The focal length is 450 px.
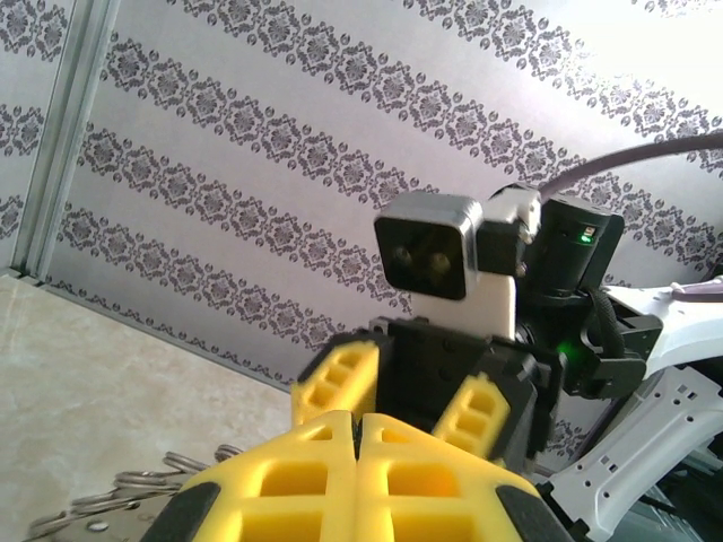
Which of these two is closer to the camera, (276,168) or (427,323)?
(427,323)

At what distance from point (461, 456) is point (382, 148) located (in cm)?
63.1

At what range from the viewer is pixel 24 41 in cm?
53.8

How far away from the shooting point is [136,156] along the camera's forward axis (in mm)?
674

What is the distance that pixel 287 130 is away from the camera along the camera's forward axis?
0.659m

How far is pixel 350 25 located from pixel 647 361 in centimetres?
55.2

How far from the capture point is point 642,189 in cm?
67.8

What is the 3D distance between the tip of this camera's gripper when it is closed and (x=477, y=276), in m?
0.123

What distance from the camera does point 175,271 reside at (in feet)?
2.392

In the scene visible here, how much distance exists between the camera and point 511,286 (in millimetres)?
199

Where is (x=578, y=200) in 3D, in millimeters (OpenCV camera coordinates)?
(128, -42, 252)

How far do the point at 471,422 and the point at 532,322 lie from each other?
0.124m

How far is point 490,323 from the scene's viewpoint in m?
0.212

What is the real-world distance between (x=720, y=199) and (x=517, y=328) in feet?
2.145

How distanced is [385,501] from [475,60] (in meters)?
0.677

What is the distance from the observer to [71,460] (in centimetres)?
43.2

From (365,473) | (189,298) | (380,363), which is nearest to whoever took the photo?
(365,473)

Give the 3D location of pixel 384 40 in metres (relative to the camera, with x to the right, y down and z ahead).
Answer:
(0.043, -0.329, 0.619)

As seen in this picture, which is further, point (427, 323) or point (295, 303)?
point (295, 303)

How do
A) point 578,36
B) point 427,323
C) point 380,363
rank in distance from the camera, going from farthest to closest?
point 578,36, point 427,323, point 380,363

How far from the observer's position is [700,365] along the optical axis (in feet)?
1.432

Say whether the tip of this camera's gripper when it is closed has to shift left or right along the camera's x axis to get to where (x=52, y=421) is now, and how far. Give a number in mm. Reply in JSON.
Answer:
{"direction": "left", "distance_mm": 316}

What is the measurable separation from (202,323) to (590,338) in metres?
0.628

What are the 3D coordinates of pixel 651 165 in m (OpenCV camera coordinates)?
(0.451, -0.166, 0.667)

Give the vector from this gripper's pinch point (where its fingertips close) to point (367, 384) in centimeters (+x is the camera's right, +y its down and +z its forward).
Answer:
(0.5, 1.5, 10.5)

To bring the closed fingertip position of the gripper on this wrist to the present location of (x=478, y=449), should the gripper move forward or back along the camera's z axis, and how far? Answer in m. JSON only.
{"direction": "forward", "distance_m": 0.058}

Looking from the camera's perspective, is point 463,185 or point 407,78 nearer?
point 407,78
